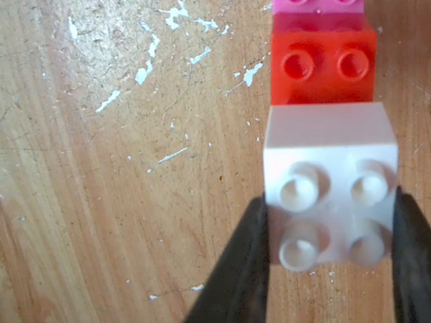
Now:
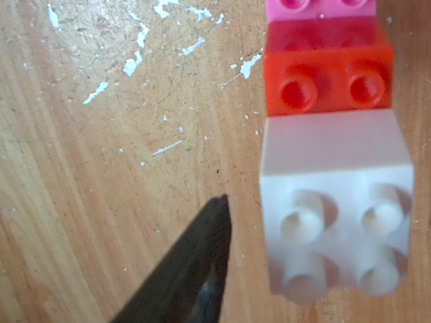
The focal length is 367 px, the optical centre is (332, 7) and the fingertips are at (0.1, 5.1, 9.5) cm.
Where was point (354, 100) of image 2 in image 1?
[343, 74]
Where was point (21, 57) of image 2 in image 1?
[41, 67]
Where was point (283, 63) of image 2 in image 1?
[286, 42]
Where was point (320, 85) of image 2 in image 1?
[316, 61]
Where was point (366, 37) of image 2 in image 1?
[356, 26]
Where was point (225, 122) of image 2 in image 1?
[228, 129]
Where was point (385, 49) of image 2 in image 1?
[371, 36]
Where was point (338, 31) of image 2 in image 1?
[332, 23]
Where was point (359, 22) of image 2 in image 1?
[350, 16]
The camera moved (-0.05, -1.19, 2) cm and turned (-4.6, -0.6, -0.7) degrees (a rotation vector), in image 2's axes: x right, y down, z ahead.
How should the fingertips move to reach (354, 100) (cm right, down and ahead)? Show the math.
In image 1: (343, 74)
Lens distortion: small
With the camera's turn undone = (343, 74) rotated by (4.6, 0.6, 0.7) degrees = (346, 44)
Disparity in y = 44 − 100 = -56 px
Pixels from centre = 44 − 7 = 37 px
Depth = (focal length × move down − pixels from centre × move ahead) ÷ disparity = (367 × (-1.19) − 37 × 2) ÷ (-56) = (-436.73 − 74) ÷ (-56) = -510.73 ÷ (-56) = 9.1 cm
Right of the camera = (x − centre x) × depth ÷ focal length = (354 − 332) × 9.1 ÷ 367 = 0.5 cm
Down from the camera = (y − centre y) × depth ÷ focal length = (100 − 7) × 9.1 ÷ 367 = 2.3 cm
From the fingertips = (right, down, depth) − fingertips = (0.5, 2.3, 9.1) − (0.1, 5.1, 9.5) = (0.4, -2.8, -0.4) cm
Is that point where the fingertips would close? no
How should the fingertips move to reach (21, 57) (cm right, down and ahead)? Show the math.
In image 1: (41, 67)
Lens distortion: small
With the camera's turn undone = (41, 67) rotated by (4.6, 0.6, 0.7) degrees = (49, 33)
Disparity in x = 49 − 21 = 28 px
Pixels from centre = 49 − 332 = -283 px
Depth = (focal length × move right − pixels from centre × move ahead) ÷ disparity = (367 × (-0.05) − (-283) × 2) ÷ 28 = (-18.35 − (-566)) ÷ 28 = 547.65 ÷ 28 = 19.6 cm
Right of the camera ≈ -16.6 cm
Down from the camera ≈ 2.5 cm
From the fingertips = (right, down, depth) − fingertips = (-16.6, 2.5, 19.6) − (0.1, 5.1, 9.5) = (-16.7, -2.6, 10.1) cm
Is that point where the fingertips would close? no
